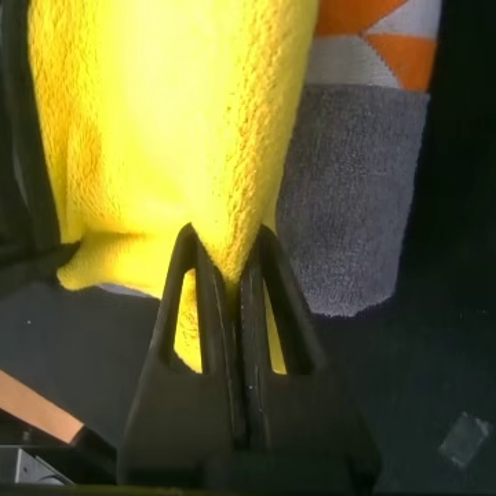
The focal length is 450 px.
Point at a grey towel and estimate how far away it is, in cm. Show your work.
Position in the image: (353, 150)
Endpoints: (326, 313), (364, 86)
Span in the image = √((364 - 326)² + (313 - 86)²) = 230 px
Physical span ≈ 9.0 cm
Depth = focal length · physical span / span in the image = 450 · 9.0 / 230 = 17.6 cm
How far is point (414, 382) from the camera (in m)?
0.228
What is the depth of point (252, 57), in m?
0.098
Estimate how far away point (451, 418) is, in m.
0.224
